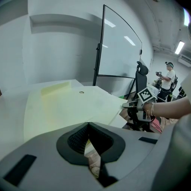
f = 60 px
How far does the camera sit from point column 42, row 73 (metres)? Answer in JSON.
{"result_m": 0.465}
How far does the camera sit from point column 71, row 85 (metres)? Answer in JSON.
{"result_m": 0.440}
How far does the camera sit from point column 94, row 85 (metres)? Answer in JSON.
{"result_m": 0.617}
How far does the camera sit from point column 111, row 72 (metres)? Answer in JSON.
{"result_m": 0.674}
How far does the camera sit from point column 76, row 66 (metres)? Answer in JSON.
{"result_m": 0.671}
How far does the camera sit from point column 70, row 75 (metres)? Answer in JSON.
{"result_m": 0.682}
